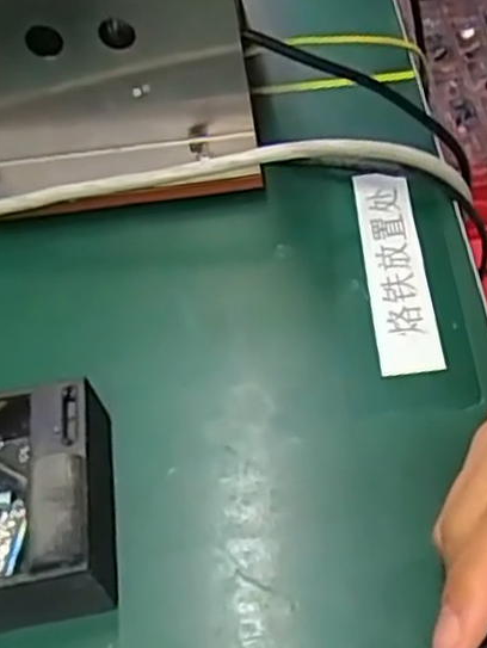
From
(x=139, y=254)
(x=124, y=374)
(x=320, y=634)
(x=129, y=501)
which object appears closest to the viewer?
(x=320, y=634)

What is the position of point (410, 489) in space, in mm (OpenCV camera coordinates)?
(61, 60, 316)

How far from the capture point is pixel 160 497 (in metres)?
0.33

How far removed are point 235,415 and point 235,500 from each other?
3.5 cm

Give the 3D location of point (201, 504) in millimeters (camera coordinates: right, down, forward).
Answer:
(-14, 65, 327)

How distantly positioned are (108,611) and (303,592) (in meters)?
0.07

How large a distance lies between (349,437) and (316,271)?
96mm

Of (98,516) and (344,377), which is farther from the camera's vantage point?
(344,377)

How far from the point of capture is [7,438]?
13.69 inches

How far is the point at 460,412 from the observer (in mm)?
334

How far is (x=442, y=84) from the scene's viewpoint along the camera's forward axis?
2.919ft

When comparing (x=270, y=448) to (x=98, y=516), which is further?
(x=270, y=448)

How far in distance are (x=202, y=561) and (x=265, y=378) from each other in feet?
0.26

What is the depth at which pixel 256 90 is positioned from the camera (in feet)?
1.52

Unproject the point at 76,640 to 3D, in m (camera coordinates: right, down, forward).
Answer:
(-0.054, 0.105, 0.304)

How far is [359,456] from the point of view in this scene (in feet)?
1.08

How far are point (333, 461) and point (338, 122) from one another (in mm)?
226

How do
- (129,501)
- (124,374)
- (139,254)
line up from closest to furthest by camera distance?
(129,501) < (124,374) < (139,254)

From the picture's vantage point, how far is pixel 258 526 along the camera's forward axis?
12.50 inches

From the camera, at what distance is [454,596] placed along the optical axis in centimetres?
22.9

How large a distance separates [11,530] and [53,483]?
0.127 ft

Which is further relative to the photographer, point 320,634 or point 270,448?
point 270,448

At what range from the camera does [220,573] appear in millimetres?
310
